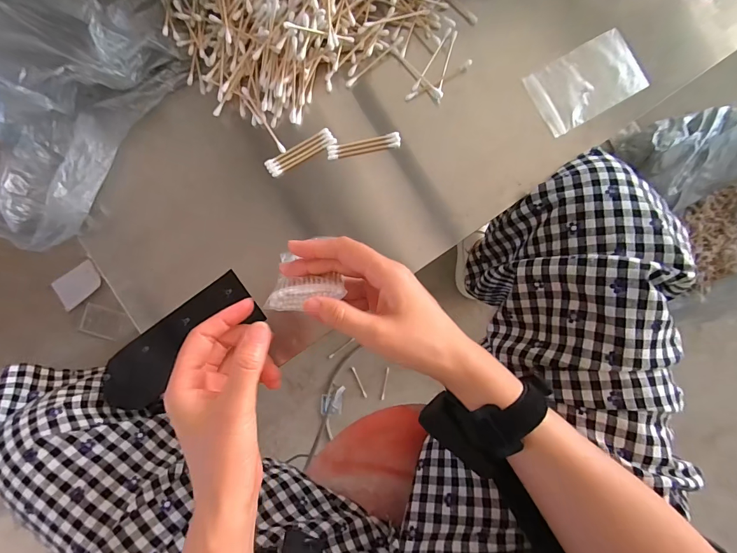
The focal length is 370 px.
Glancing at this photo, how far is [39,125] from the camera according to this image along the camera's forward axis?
0.348 meters

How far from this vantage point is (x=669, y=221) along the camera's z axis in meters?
0.308

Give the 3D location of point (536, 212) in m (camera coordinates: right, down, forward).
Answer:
(0.158, -0.060, 0.347)

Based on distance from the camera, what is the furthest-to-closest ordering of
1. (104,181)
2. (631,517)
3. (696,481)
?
(104,181), (696,481), (631,517)

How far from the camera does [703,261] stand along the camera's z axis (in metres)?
0.748

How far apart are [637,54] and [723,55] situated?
74 millimetres

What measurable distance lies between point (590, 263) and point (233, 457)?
29.9 centimetres

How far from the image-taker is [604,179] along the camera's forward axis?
0.319 metres

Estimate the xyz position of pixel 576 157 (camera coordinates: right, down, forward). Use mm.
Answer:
(200, -114, 356)

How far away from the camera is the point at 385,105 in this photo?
37.5cm

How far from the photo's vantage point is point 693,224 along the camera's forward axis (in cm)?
74.1

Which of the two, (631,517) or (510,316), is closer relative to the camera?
(631,517)

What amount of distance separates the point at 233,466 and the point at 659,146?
0.927 m

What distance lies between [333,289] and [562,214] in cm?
21.2

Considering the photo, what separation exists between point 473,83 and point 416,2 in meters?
0.099

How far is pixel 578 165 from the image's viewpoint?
338 millimetres

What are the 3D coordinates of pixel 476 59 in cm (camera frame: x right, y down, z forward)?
(10.7, -21.4, 36.6)

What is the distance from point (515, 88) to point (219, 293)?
0.352 meters

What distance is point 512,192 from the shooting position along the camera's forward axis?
1.187ft

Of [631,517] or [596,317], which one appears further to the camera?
[596,317]

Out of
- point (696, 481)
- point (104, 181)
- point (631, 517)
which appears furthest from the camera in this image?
point (104, 181)

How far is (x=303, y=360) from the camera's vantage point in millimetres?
840

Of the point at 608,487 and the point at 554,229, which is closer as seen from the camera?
the point at 608,487
